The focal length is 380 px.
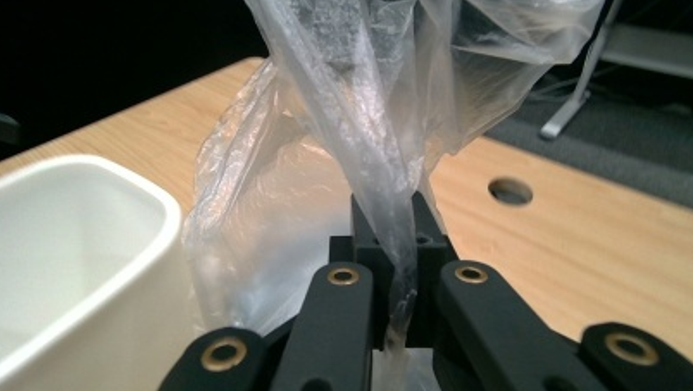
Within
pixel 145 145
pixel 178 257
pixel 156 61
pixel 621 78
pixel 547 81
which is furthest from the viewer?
pixel 547 81

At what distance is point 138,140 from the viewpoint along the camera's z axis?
0.525 meters

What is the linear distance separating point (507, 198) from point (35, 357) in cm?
41.1

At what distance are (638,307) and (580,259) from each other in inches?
2.31

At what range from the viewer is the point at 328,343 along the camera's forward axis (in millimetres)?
54

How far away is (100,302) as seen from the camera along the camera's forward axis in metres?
0.166

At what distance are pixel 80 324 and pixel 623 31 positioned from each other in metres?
2.087

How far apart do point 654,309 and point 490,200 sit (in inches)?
6.75

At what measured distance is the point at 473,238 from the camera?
0.379 metres

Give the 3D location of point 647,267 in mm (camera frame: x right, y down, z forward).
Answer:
(283, 68, 346)

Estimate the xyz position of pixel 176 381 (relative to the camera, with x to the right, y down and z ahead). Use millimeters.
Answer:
(-22, 25, 50)

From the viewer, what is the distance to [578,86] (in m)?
1.741

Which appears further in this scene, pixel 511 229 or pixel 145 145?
pixel 145 145

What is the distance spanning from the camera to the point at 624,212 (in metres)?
0.399

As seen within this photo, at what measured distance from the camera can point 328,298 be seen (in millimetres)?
64

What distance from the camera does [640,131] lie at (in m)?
1.640

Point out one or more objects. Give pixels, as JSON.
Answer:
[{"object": "bag", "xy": [368, 131]}]

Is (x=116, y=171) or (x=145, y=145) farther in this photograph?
(x=145, y=145)
